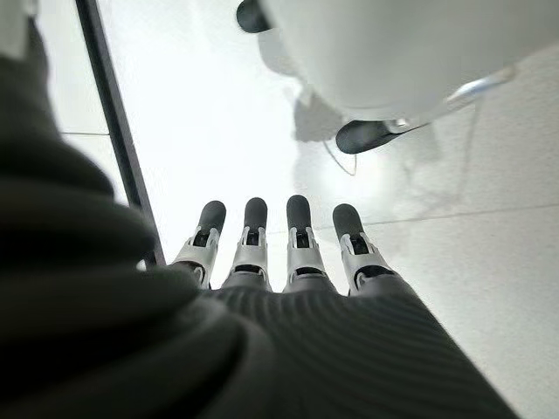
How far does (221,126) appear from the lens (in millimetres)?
590

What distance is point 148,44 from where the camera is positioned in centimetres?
58.6

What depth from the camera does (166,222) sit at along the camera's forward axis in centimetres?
67.8

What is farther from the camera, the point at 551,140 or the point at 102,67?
the point at 102,67

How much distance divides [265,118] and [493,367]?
0.71m

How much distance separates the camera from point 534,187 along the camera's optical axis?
1.455ft

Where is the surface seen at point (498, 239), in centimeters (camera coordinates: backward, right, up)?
(-47.8, 45.0, -5.2)

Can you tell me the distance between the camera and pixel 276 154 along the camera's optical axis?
574 mm

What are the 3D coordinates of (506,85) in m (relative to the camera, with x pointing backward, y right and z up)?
(-0.428, 0.422, 0.215)

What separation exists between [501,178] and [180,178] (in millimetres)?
656

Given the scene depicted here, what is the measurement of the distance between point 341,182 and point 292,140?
139 mm

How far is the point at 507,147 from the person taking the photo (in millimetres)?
447

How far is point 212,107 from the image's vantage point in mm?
585

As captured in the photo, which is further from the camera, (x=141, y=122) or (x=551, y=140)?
(x=141, y=122)

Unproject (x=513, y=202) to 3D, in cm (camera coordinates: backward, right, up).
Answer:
(-46.0, 46.1, 1.6)

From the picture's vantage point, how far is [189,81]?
0.58 meters

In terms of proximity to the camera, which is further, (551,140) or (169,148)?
(169,148)

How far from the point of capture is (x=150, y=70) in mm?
599

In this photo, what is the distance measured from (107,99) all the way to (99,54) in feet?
0.33

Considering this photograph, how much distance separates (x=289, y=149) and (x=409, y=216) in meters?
0.28

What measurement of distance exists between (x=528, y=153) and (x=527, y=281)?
0.24 m
